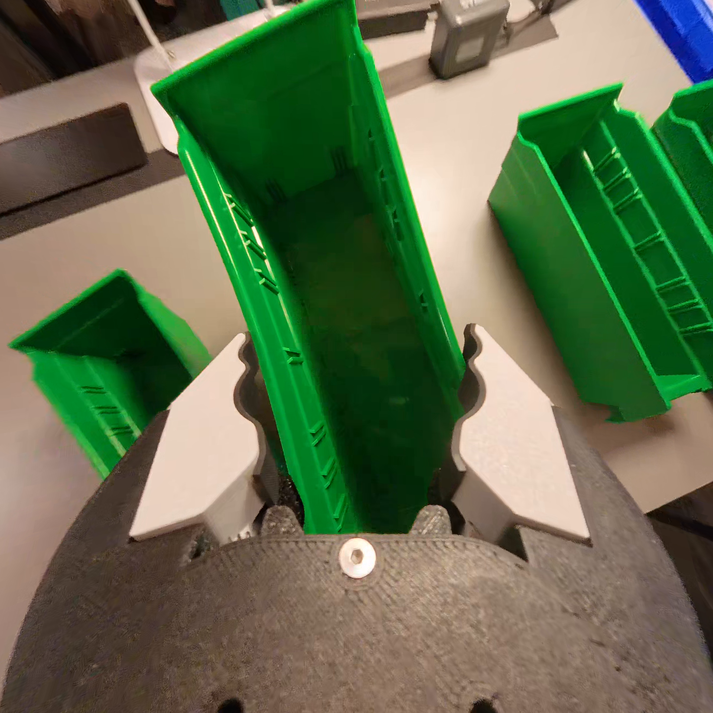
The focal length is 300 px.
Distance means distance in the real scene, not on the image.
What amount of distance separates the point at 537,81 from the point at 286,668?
1.945 feet

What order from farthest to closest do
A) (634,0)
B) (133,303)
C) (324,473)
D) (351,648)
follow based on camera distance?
(634,0)
(133,303)
(324,473)
(351,648)

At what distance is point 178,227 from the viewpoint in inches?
14.30

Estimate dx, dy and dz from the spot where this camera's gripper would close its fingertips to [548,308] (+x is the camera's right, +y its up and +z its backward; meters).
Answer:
(0.212, 0.038, -0.179)

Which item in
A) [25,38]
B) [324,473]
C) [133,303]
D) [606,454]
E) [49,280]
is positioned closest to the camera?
[324,473]

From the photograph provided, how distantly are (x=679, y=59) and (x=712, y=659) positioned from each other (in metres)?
1.407

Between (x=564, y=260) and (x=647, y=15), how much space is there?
0.518 m

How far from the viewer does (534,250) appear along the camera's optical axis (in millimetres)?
317

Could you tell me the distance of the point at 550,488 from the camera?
0.065m

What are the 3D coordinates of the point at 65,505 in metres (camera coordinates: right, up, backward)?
(-0.306, -0.157, -0.315)

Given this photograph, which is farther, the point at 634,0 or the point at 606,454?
the point at 634,0

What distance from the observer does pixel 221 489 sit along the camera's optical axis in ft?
0.212

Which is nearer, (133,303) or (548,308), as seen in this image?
(133,303)

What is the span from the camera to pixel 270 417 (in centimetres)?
33.1

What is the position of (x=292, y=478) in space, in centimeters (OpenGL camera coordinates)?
(-2.9, -5.5, -13.4)

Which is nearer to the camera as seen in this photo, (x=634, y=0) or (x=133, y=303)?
(x=133, y=303)

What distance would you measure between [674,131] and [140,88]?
60.6 cm

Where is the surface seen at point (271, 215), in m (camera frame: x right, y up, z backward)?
(-0.067, 0.111, -0.236)

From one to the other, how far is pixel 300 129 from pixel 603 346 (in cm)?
30.3

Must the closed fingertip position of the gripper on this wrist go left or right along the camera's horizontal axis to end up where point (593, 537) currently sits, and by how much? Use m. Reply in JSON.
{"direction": "right", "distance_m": 0.045}

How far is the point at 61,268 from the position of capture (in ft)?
1.160

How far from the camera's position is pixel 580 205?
344mm

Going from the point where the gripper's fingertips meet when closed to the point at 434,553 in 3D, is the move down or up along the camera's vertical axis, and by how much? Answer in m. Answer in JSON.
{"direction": "down", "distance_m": 0.050}

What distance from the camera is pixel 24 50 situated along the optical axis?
1.242 meters

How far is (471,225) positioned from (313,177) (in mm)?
223

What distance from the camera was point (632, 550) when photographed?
0.055 m

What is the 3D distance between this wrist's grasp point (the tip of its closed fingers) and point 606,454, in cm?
34.3
